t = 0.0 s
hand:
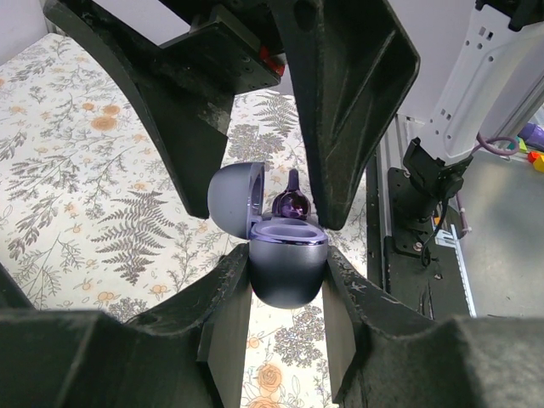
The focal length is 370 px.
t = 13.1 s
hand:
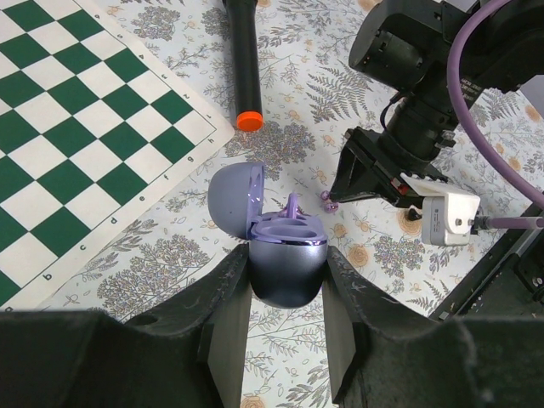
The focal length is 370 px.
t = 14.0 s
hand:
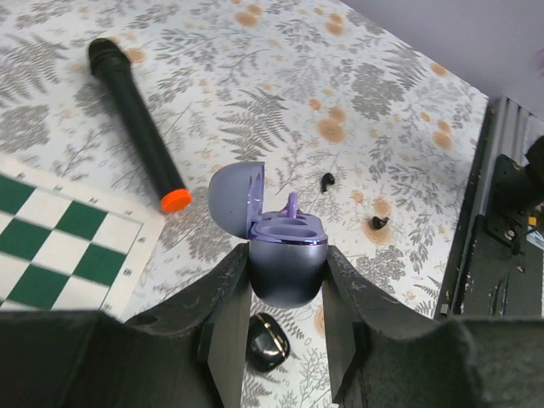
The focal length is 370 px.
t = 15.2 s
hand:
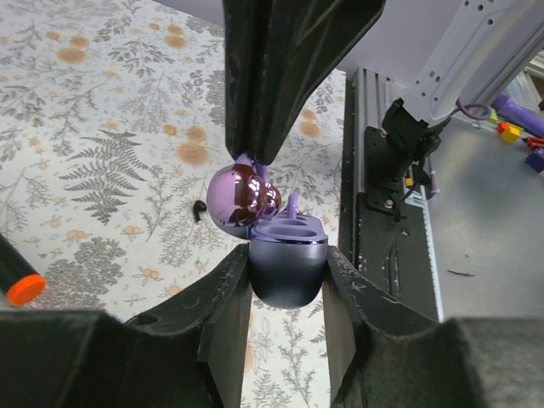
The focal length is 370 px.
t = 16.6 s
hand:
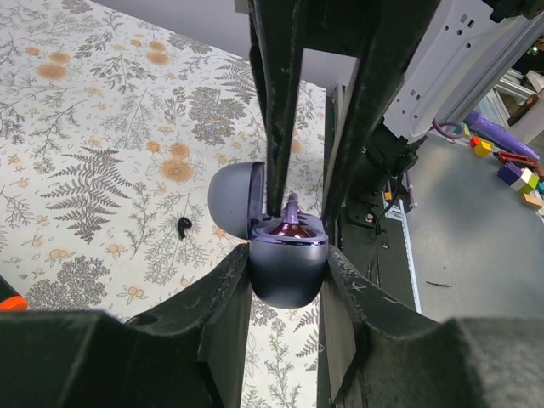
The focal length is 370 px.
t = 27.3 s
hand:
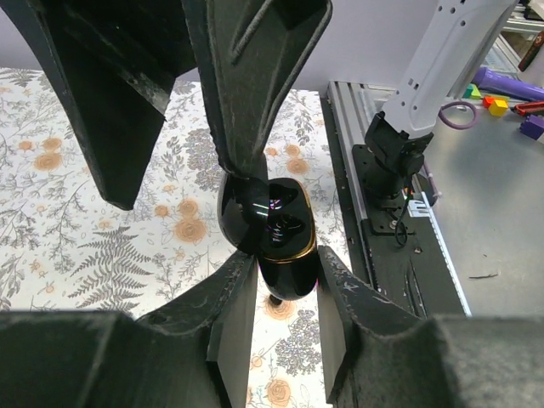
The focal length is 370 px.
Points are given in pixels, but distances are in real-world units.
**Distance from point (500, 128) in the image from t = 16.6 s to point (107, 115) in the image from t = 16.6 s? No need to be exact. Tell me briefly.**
Estimated: 1.00 metres.

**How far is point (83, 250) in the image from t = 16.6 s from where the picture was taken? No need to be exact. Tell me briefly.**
Around 0.44 metres.

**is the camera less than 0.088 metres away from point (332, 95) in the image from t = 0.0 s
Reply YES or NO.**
NO

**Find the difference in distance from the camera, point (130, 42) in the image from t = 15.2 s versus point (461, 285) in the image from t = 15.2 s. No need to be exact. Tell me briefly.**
0.12 metres behind.

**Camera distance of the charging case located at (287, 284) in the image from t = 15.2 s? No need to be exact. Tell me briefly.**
Its depth is about 0.12 metres.

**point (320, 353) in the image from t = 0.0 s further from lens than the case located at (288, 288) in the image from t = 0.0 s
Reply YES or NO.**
YES

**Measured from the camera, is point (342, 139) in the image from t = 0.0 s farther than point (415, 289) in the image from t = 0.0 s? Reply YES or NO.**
NO

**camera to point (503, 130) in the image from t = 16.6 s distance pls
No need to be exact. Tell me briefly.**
It's 0.92 metres away.

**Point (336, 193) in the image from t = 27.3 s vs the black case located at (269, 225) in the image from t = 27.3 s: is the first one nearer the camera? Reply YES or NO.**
NO

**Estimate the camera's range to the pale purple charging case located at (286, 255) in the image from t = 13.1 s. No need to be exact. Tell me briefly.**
I'd estimate 0.12 metres.

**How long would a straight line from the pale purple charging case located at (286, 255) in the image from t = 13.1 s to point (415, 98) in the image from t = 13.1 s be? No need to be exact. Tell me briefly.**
Around 0.27 metres, point to point.

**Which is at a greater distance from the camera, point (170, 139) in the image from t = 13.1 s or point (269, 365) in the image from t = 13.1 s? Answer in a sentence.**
Point (170, 139) in the image from t = 13.1 s sits farther back.

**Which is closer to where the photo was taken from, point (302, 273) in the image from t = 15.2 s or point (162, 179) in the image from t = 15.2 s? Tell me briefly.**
Point (302, 273) in the image from t = 15.2 s is closest.

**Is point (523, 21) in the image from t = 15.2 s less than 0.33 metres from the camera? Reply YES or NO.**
NO

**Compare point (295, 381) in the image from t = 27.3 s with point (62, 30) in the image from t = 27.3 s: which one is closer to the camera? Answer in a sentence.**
Point (62, 30) in the image from t = 27.3 s is closer to the camera.

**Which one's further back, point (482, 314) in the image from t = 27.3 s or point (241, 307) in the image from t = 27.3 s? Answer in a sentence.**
The more distant is point (482, 314) in the image from t = 27.3 s.

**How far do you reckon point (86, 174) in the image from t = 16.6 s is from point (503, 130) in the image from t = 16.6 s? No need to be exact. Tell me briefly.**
Somewhere around 0.96 metres.

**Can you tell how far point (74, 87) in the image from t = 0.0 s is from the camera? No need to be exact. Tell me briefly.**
I'd estimate 0.69 metres.

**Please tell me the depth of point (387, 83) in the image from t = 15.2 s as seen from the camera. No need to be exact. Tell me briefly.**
It's roughly 0.83 metres from the lens.

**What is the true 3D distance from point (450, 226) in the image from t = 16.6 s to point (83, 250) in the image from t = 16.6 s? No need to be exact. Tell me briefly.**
0.60 metres

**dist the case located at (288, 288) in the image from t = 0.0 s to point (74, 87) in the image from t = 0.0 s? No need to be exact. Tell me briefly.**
Looks like 0.73 metres.

